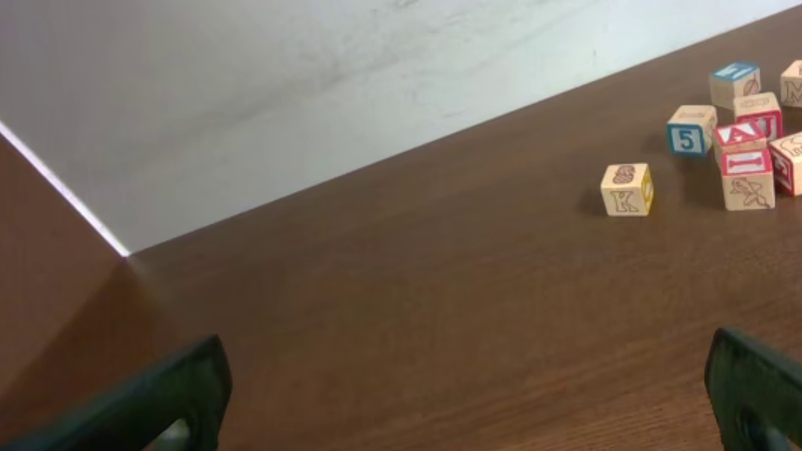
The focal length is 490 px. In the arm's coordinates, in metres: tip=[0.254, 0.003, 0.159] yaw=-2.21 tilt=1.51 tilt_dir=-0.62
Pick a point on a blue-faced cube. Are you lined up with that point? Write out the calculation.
Blue-faced cube: pixel (691, 124)
Going straight down, the gripper lands: below the image
Error right in the image ≈ 0.141 m
Error up in the image ≈ 0.300 m
Image right, in the arm's axes = (cos(yaw), sin(yaw)) = (cos(-2.21), sin(-2.21)) = (-0.597, -0.803)
Image up, in the arm's axes = (-sin(yaw), cos(yaw)) = (0.803, -0.597)
Move = error right × image right + error up × image up = 0.141 × (-0.597, -0.803) + 0.300 × (0.803, -0.597) = (0.157, -0.292) m
New position = tip + move = (0.254, 0.003) + (0.157, -0.292) = (0.411, -0.289) m
Distance to move = √(0.157² + (-0.292)²) = 0.332 m
Lined up (within 0.02 m)? 0.332 ≥ 0.02, so no
